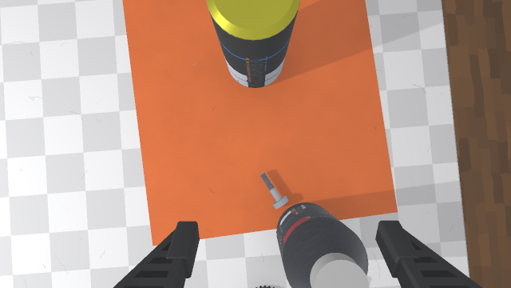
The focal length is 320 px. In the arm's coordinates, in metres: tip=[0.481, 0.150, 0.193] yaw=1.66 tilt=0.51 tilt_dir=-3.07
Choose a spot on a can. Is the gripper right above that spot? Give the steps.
Can: at (254, 37)
Spot straight below the gripper: (270, 187)
Offset right in the picture ≈ -0.014 m
Offset up in the picture ≈ 0.095 m
Picture right, in the arm's axes = (cos(yaw), sin(yaw)) = (cos(1.66), sin(1.66)) = (-0.089, 0.996)
Picture up, in the arm's axes = (-sin(yaw), cos(yaw)) = (-0.996, -0.089)
Move = offset right × picture right + offset up × picture up = -0.014 × (-0.089, 0.996) + 0.095 × (-0.996, -0.089) = (-0.093, -0.022) m
Target = tip + move = (0.481, 0.150) + (-0.093, -0.022) = (0.388, 0.128) m
Distance to move = √((-0.093)² + (-0.022)²) = 0.096 m
Lined up (within 0.02 m)? 0.096 ≥ 0.02, so no
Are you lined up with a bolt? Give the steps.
Bolt: at (274, 192)
Spot straight below the gripper: (270, 187)
Offset right in the picture ≈ 0.003 m
Offset up in the picture ≈ -0.004 m
Picture right, in the arm's axes = (cos(yaw), sin(yaw)) = (cos(1.66), sin(1.66)) = (-0.089, 0.996)
Picture up, in the arm's axes = (-sin(yaw), cos(yaw)) = (-0.996, -0.089)
Move = offset right × picture right + offset up × picture up = 0.003 × (-0.089, 0.996) + (-0.004) × (-0.996, -0.089) = (0.004, 0.003) m
Target = tip + move = (0.481, 0.150) + (0.004, 0.003) = (0.485, 0.153) m
Distance to move = √(0.004² + 0.003²) = 0.005 m
Lined up (within 0.02 m)? 0.005 < 0.02, so yes
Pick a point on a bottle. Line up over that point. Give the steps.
Bottle: at (320, 250)
Spot straight below the gripper: (270, 187)
Offset right in the picture ≈ 0.026 m
Offset up in the picture ≈ -0.027 m
Picture right, in the arm's axes = (cos(yaw), sin(yaw)) = (cos(1.66), sin(1.66)) = (-0.089, 0.996)
Picture up, in the arm's axes = (-sin(yaw), cos(yaw)) = (-0.996, -0.089)
Move = offset right × picture right + offset up × picture up = 0.026 × (-0.089, 0.996) + (-0.027) × (-0.996, -0.089) = (0.025, 0.028) m
Target = tip + move = (0.481, 0.150) + (0.025, 0.028) = (0.506, 0.178) m
Distance to move = √(0.025² + 0.028²) = 0.038 m
Lined up already (within 0.02 m)? 0.038 ≥ 0.02, so no
